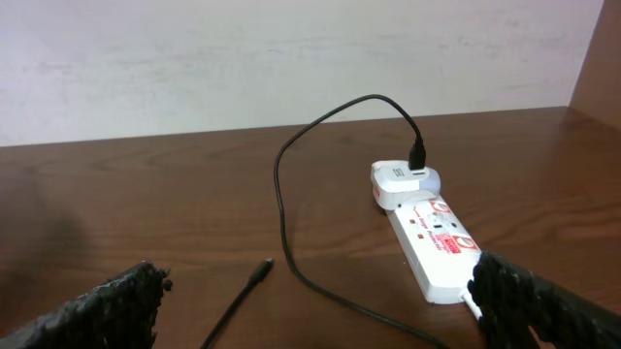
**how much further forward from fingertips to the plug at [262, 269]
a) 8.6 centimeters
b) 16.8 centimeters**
b) 16.8 centimeters

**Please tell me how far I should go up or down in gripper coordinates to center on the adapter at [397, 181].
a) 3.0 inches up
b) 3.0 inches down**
b) 3.0 inches down

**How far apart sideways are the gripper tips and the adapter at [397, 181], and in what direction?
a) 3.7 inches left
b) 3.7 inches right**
b) 3.7 inches right

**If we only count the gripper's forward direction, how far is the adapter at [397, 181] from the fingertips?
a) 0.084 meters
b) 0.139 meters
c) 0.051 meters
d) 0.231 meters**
d) 0.231 meters

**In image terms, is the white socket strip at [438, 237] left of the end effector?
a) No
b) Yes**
a) No

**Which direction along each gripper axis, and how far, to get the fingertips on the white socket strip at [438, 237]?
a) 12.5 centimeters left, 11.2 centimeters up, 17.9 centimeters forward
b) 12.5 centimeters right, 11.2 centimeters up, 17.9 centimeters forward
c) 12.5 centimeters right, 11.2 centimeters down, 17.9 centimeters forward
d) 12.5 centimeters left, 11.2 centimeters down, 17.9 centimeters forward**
c) 12.5 centimeters right, 11.2 centimeters down, 17.9 centimeters forward

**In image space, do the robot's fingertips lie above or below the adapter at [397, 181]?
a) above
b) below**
b) below

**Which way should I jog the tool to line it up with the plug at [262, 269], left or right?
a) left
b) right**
a) left

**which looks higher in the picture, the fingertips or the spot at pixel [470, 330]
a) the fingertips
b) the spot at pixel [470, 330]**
a) the fingertips

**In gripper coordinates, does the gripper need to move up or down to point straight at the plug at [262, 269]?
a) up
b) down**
b) down

